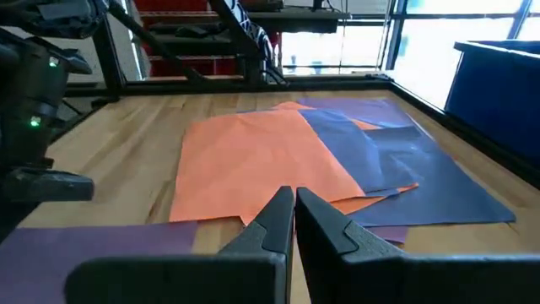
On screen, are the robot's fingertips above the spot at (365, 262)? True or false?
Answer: True.
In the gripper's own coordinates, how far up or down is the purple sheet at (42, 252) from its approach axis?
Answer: Move the gripper 13.3 centimetres down.
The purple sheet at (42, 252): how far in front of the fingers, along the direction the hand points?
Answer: Estimated 12.2 centimetres.
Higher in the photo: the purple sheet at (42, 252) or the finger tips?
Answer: In the photo, the finger tips appear higher than the purple sheet at (42, 252).
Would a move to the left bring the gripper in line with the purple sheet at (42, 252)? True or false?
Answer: true
